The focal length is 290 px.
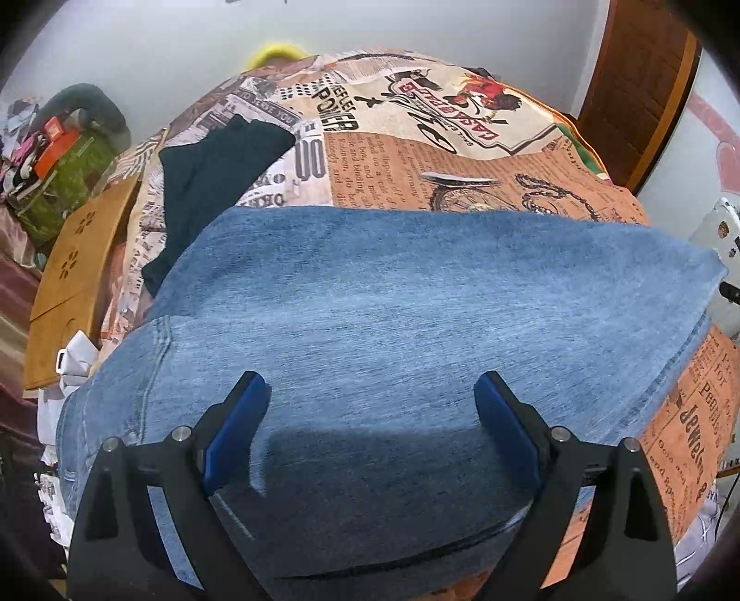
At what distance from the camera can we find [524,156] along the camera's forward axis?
1.135 feet

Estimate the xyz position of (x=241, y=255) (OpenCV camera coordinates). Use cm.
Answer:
(-9.3, -3.1, 18.7)

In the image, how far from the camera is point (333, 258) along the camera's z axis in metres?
0.186

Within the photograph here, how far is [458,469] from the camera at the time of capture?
98mm

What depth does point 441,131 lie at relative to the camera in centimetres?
35.2

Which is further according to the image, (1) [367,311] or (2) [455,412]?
(1) [367,311]

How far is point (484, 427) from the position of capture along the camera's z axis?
0.351 feet

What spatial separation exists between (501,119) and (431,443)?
1.743ft

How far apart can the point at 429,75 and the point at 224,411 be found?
2.243 ft

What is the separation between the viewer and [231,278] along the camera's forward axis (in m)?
0.177

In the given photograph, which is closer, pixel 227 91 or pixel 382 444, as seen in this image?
pixel 382 444

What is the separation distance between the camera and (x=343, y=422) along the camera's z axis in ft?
0.368

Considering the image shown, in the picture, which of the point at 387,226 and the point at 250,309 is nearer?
the point at 250,309

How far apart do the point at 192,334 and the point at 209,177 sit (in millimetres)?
305

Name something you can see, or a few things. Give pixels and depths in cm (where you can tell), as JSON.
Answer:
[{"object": "newspaper-print cover", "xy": [463, 153], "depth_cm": 35.0}, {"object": "wooden board", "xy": [79, 278]}, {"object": "dark folded garment", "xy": [218, 171]}]

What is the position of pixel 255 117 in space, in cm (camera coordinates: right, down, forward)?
(-24.0, -37.7, 46.9)

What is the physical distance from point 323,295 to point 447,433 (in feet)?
0.334

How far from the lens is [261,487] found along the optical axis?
95mm
